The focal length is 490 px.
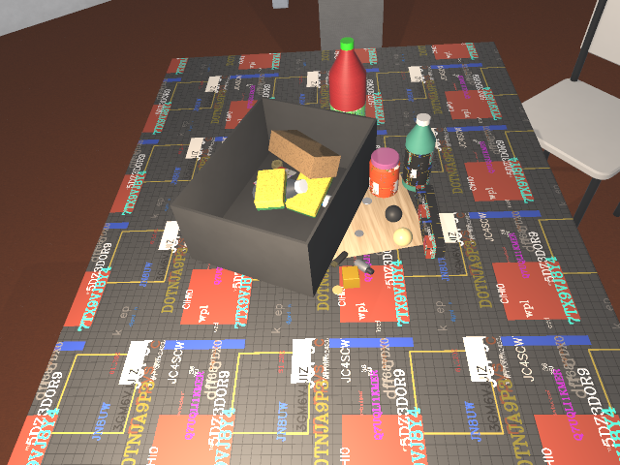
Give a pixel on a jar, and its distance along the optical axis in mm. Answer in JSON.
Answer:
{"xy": [384, 172], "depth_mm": 1125}

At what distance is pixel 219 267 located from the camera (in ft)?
3.564

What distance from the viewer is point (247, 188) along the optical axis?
124.5 cm

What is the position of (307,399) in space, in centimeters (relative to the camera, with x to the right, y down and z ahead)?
(-0.4, 29.7, 87.5)

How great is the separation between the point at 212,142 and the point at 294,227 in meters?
0.413

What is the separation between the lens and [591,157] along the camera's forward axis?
164.2 centimetres

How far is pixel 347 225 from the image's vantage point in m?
1.121

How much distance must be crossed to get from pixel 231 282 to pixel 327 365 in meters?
0.285

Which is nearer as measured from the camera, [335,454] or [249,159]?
[335,454]

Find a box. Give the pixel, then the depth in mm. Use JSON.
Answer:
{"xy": [429, 222], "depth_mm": 1082}

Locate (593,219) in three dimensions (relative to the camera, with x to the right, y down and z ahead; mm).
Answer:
(1188, -55, 2061)

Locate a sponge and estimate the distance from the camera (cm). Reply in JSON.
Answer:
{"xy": [270, 189], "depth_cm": 102.0}

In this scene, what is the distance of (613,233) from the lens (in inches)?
78.87

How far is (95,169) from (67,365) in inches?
69.96

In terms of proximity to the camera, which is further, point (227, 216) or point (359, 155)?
point (227, 216)

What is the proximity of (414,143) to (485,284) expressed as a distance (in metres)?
0.343

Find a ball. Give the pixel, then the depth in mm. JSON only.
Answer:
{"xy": [402, 236], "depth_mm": 1059}

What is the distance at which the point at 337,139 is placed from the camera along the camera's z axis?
1.209 metres

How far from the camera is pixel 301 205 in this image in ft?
3.610

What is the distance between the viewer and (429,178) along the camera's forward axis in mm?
1190

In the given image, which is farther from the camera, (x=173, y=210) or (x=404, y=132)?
(x=404, y=132)
